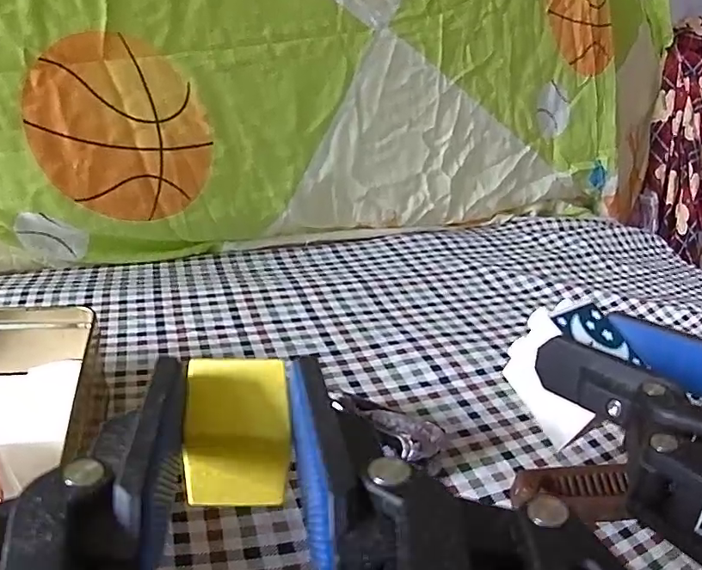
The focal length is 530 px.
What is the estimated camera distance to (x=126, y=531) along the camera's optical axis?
2.71 inches

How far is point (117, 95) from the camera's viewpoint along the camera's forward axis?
1.179ft

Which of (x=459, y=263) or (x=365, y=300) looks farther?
(x=459, y=263)

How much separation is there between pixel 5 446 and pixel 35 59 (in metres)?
0.283

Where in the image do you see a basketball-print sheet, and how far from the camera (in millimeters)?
(113, 124), 366 millimeters

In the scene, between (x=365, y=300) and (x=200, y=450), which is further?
(x=365, y=300)

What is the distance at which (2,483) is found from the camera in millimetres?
155

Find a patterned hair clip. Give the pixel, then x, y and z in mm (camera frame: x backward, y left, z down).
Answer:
(393, 425), at (-233, -21, 63)

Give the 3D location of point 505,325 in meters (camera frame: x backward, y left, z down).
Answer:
(-0.394, -0.120, 0.032)

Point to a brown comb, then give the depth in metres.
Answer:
[573,487], 0.219 metres

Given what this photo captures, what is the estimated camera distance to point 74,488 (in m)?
0.070

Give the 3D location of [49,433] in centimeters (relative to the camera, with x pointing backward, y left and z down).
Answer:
(-23.1, 15.0, 8.1)

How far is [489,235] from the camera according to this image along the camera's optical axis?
56.3cm

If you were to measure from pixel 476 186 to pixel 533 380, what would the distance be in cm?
42.1

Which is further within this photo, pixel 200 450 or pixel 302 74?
pixel 302 74

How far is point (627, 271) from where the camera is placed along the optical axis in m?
0.507

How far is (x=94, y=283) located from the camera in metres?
0.403

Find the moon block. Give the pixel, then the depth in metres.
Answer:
[585,327], 0.172 metres

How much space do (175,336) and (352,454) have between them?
28.3cm

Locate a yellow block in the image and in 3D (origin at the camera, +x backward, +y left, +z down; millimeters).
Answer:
(236, 430), at (-119, 26, 35)

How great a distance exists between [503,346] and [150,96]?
0.326 m

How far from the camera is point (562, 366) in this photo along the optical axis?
0.158 meters

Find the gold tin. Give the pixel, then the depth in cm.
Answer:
(70, 330), 26.4 cm
